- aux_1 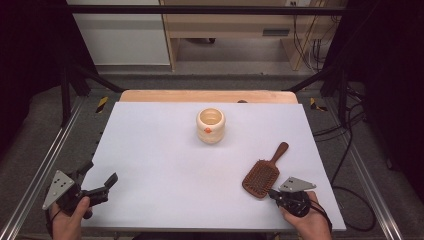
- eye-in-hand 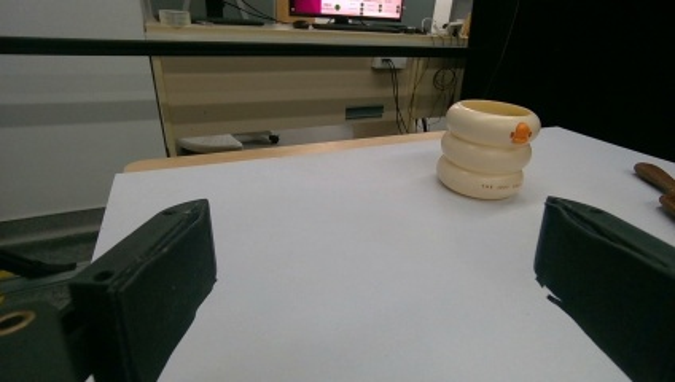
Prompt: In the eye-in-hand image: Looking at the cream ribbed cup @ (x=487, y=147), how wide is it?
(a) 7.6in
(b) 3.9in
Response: (b)

